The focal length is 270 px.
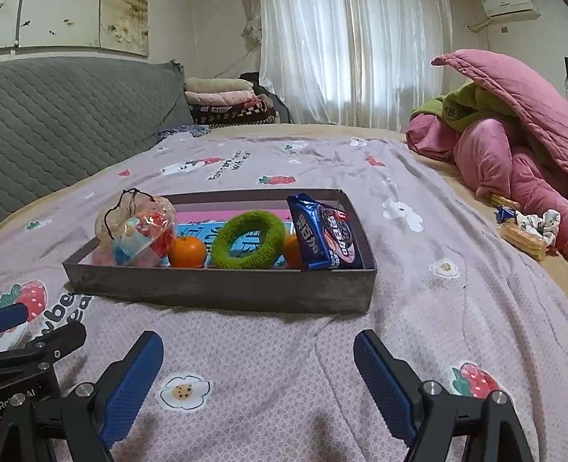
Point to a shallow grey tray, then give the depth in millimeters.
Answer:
(220, 289), 195 millimeters

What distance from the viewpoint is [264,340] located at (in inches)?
6.84

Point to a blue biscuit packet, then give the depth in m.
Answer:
(324,235), 0.190 m

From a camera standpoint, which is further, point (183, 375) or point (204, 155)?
point (204, 155)

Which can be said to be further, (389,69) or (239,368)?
(389,69)

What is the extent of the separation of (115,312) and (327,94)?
2.846 metres

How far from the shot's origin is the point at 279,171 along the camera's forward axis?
59.2cm

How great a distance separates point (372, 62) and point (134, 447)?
10.103ft

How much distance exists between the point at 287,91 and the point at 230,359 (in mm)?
2806

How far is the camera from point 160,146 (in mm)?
941

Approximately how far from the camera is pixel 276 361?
0.522 feet

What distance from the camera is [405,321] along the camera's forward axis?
17.5cm

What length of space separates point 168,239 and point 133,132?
120.6 cm

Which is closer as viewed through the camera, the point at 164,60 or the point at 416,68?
the point at 164,60

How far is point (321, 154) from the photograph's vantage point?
0.716 m

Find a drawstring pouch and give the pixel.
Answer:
(129, 213)

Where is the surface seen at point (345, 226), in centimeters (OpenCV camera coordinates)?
(5.2, -0.4, 22.0)

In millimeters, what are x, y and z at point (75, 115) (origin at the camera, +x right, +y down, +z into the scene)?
(-783, -485, 725)

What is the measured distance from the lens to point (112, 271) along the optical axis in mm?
198

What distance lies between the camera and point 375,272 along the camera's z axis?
184mm

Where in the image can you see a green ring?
(250,241)
